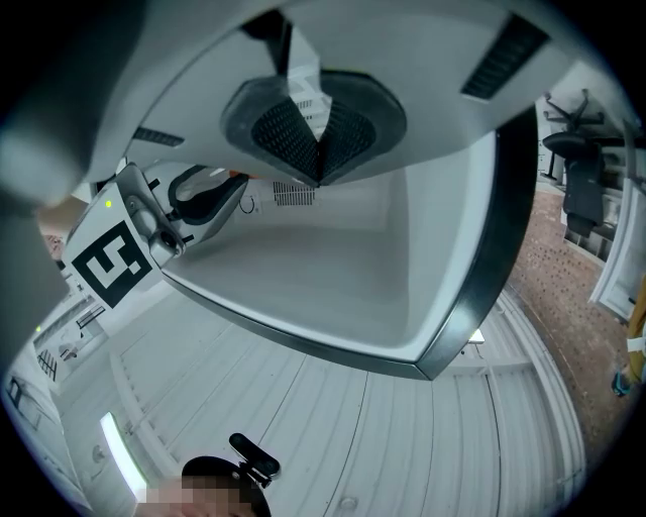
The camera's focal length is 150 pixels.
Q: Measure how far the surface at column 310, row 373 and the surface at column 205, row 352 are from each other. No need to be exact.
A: 1.4 metres
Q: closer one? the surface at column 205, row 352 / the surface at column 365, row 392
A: The surface at column 365, row 392
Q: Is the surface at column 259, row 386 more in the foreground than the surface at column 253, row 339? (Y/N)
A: Y
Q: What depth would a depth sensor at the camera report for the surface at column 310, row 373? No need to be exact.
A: 1.4 metres
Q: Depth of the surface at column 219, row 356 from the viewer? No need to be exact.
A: 1.5 metres
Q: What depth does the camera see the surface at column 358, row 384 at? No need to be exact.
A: 1.3 metres
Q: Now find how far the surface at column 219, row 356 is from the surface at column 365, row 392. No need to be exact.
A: 1.8 metres
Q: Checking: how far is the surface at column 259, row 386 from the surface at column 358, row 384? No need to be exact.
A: 1.0 metres
